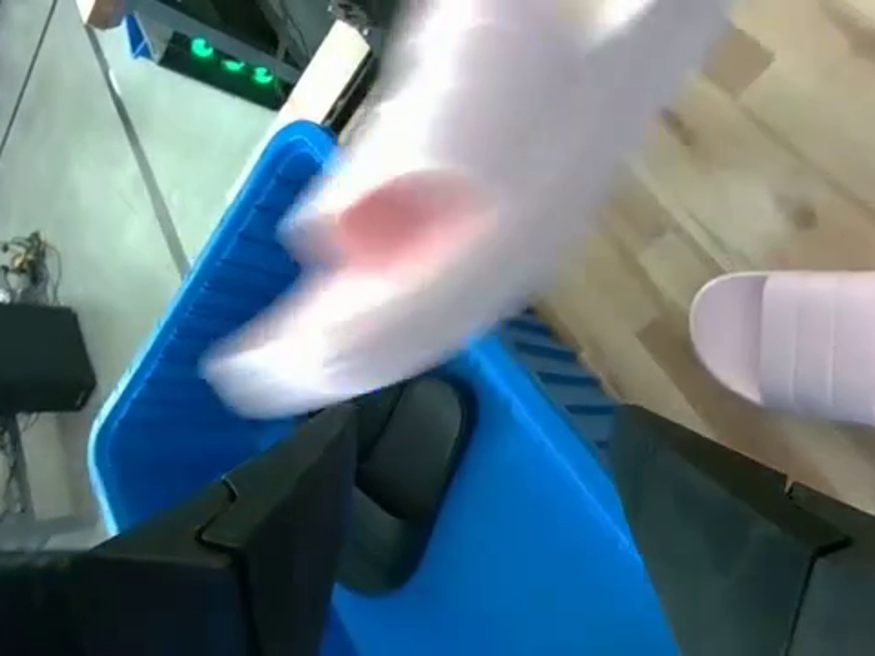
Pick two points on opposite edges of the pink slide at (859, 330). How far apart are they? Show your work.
Physical size ≈ 9.2 cm
Edges: (852, 422), (864, 273)
Apparent size = √((864 − 852)² + (422 − 273)²) = 149 px
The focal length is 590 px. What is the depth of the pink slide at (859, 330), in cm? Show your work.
Depth = focal length × physical size / apparent size = 590 × 9.2 / 149 = 36.4 cm
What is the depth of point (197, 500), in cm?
6.6
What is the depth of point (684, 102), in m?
0.482
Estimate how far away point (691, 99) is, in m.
0.479
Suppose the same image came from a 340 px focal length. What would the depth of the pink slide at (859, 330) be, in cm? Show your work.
Depth = focal length × physical size / apparent size = 340 × 9.2 / 149 = 21.0 cm
